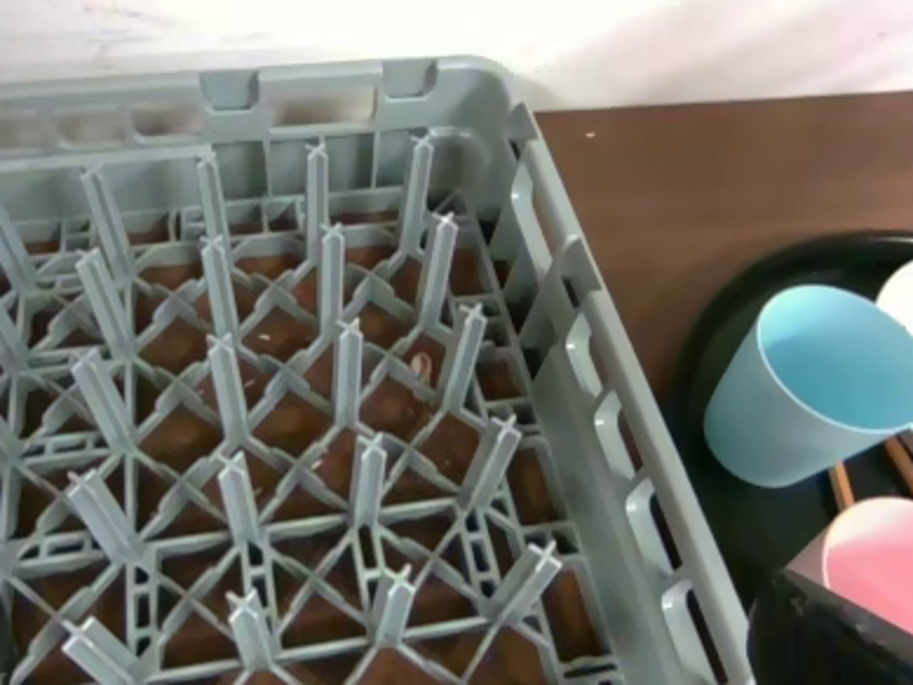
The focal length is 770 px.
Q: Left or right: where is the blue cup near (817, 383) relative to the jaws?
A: right
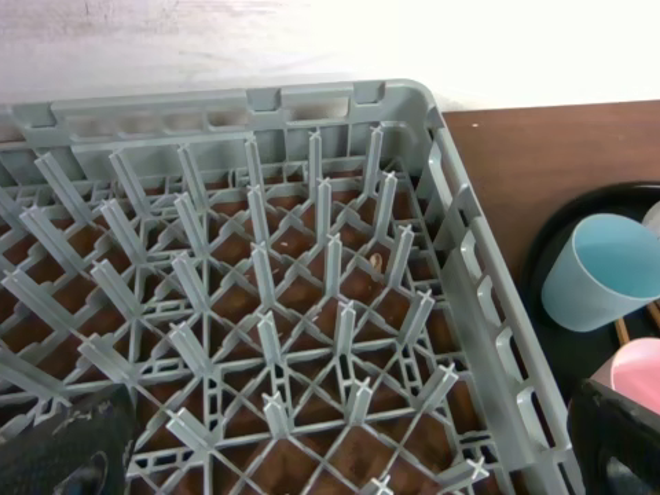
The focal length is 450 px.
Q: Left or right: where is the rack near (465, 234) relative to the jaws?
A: right
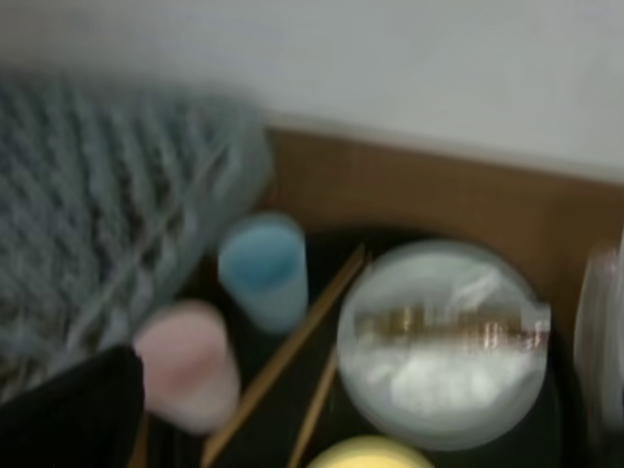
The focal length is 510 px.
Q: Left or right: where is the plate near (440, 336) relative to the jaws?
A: right
